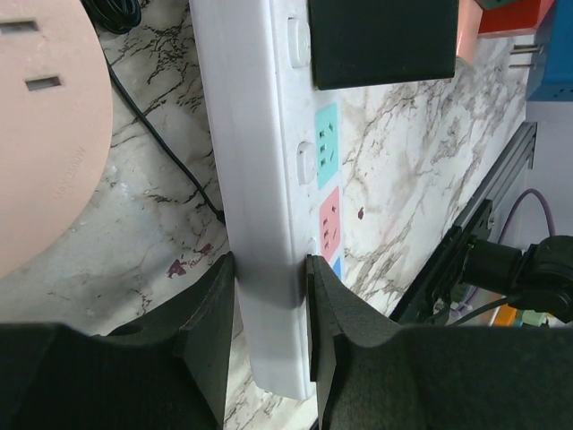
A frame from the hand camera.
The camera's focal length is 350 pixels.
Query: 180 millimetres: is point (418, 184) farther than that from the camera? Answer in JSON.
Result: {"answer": true}
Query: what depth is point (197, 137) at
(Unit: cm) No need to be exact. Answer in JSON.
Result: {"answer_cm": 15}
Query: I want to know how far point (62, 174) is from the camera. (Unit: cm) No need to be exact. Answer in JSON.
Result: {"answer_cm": 10}
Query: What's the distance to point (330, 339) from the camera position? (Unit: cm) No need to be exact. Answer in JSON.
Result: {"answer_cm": 8}
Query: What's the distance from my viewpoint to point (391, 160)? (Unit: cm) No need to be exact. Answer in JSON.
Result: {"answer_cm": 28}
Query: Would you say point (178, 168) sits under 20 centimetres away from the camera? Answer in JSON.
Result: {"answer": true}
